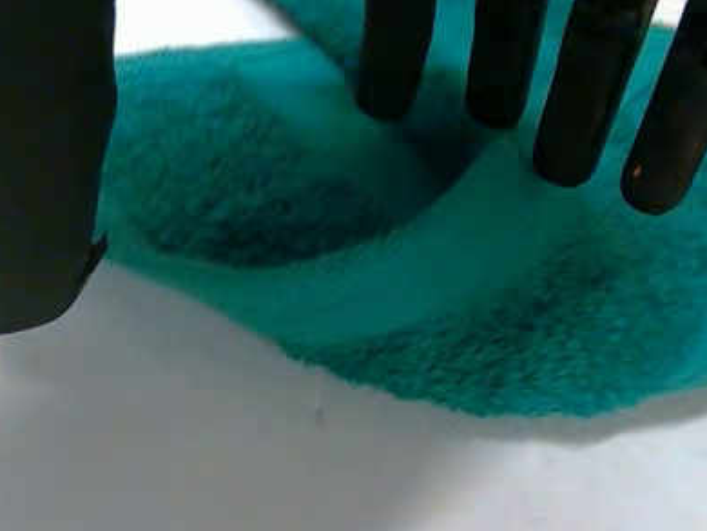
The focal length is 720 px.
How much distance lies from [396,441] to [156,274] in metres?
0.055

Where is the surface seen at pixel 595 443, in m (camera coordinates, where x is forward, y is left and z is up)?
(0.153, -0.053, -0.039)

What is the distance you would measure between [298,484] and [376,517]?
15mm

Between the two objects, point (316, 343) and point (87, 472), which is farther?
point (316, 343)

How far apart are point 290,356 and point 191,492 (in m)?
0.031

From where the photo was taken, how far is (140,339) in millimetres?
127

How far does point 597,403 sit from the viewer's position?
15.4 cm

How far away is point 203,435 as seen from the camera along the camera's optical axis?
0.399ft

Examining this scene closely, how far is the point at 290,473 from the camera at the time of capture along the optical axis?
4.83 inches

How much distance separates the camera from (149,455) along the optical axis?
0.117 metres

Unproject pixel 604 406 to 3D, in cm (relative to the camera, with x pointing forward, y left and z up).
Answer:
(15.5, -5.6, -3.2)

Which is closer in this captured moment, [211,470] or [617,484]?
[211,470]

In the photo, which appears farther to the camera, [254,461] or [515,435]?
[515,435]

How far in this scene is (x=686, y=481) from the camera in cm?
15.9

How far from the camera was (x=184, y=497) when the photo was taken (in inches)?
4.55

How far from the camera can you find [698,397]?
17.9 cm
